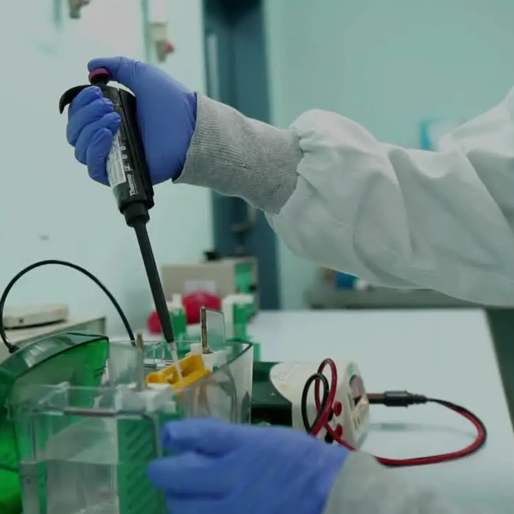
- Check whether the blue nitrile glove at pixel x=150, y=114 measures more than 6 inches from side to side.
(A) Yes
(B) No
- B
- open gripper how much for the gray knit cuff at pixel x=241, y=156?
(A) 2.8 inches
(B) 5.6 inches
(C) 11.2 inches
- A
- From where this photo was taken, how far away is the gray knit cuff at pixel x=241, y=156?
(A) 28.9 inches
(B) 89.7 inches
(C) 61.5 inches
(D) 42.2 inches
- A
